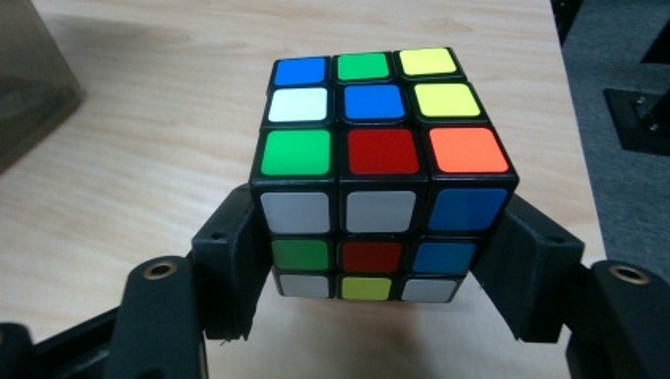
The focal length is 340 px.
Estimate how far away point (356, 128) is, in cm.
7.7
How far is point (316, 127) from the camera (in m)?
0.077
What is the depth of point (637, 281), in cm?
6.0
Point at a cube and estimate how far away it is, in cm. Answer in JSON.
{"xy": [380, 158], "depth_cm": 7.1}
